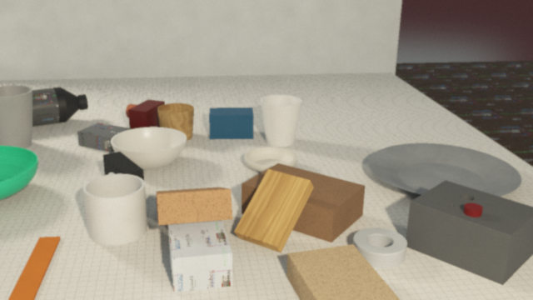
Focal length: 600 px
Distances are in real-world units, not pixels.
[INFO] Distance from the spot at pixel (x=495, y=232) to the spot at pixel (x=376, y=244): 0.142 meters
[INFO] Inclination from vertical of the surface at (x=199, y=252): 88°
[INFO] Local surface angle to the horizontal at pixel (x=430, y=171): 0°
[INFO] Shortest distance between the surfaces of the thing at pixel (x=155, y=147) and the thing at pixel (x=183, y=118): 0.041 meters
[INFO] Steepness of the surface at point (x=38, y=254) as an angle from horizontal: 0°
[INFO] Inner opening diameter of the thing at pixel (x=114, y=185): 0.067 meters
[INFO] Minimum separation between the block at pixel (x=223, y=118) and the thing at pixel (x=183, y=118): 0.027 meters
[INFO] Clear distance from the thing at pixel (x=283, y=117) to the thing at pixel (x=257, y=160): 0.057 meters
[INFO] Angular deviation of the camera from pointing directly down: 69°
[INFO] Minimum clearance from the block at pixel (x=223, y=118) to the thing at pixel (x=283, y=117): 0.018 meters
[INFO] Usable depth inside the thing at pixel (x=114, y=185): 0.060 meters
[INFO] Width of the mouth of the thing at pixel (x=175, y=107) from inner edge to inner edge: 0.062 meters
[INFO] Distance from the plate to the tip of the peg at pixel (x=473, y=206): 0.008 meters
